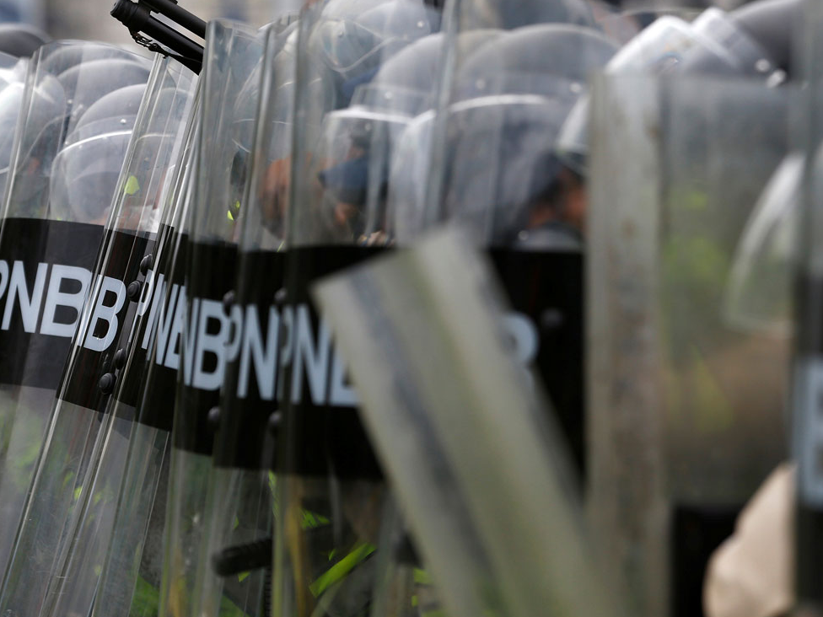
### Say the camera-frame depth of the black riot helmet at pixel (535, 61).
Relative to the camera, the black riot helmet at pixel (535, 61) sits at a depth of 2693 millimeters.

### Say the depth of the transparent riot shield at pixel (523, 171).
Relative to the camera, the transparent riot shield at pixel (523, 171) sits at a depth of 2644 millimeters.

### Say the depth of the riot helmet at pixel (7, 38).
Relative to the camera, the riot helmet at pixel (7, 38) sits at a depth of 4938 millimeters.

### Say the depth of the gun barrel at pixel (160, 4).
Relative to the camera, the gun barrel at pixel (160, 4) sits at a depth of 3592 millimeters.

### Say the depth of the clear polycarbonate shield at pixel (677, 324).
Relative to the camera, the clear polycarbonate shield at pixel (677, 324) sits at a depth of 2473 millimeters.

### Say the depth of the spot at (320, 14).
Relative to the camera, the spot at (320, 14) sits at a depth of 2965 millimeters.

